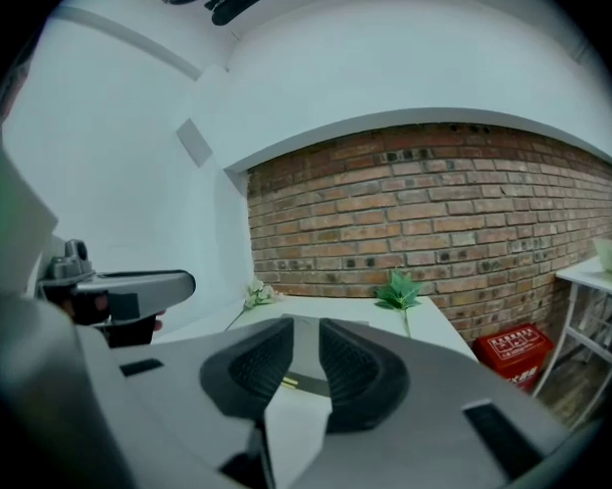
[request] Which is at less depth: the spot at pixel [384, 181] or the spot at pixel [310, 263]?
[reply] the spot at pixel [384, 181]
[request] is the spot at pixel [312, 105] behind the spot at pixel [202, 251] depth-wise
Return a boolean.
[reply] false
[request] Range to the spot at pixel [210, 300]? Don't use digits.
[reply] sixty-three centimetres
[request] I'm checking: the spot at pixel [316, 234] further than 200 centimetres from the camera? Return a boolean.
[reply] false
